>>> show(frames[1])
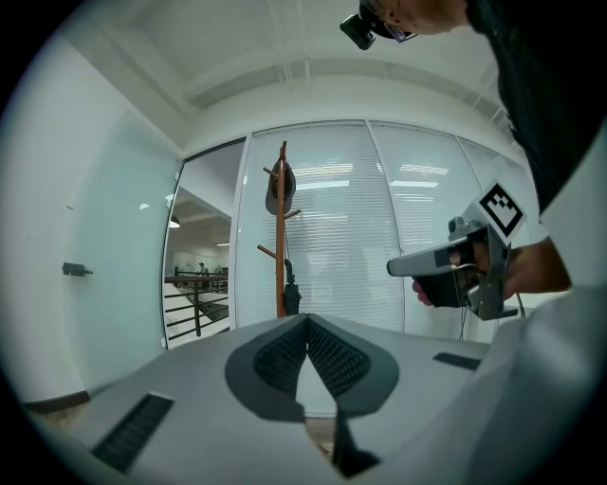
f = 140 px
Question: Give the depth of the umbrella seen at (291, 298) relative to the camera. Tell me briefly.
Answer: I'd say 516 millimeters.

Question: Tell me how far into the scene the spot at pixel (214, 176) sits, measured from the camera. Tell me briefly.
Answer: Maybe 1896 millimeters.

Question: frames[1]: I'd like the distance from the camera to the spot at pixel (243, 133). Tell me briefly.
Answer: I'd estimate 1097 millimeters.

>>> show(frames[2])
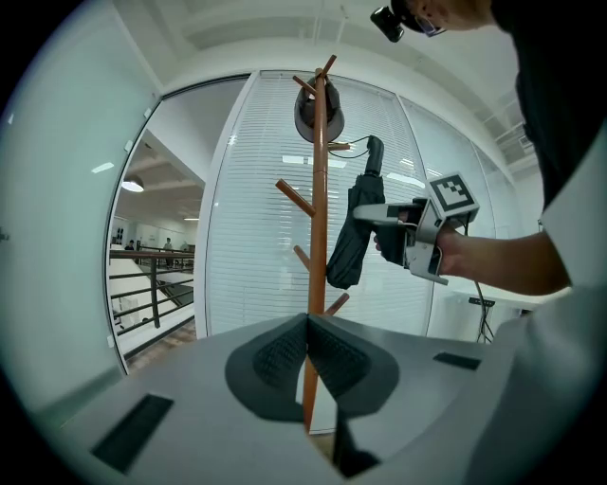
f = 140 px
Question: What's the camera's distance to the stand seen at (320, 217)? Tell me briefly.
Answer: The depth is 257 millimeters.

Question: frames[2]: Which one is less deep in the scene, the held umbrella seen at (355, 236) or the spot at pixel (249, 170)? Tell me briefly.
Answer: Pretty sure it's the held umbrella seen at (355, 236).

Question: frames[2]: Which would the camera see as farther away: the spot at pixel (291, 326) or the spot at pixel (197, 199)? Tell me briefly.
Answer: the spot at pixel (197, 199)

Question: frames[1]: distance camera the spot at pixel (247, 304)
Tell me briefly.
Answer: The depth is 839 millimeters.

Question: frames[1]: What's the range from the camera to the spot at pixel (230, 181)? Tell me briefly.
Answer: Looks like 2398 millimeters.

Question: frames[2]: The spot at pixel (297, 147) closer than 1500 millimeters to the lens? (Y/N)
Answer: Y.

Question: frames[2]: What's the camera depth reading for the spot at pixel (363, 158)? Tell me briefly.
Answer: Roughly 599 millimeters from the viewpoint.

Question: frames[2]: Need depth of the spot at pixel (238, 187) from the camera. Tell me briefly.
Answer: Roughly 549 millimeters from the viewpoint.

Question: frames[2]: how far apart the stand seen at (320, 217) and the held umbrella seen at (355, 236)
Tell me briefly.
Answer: Just about 71 millimeters.

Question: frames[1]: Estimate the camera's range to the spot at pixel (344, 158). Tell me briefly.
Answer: Close to 924 millimeters.

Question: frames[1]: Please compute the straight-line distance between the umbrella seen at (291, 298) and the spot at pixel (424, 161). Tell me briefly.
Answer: My estimate is 1357 millimeters.

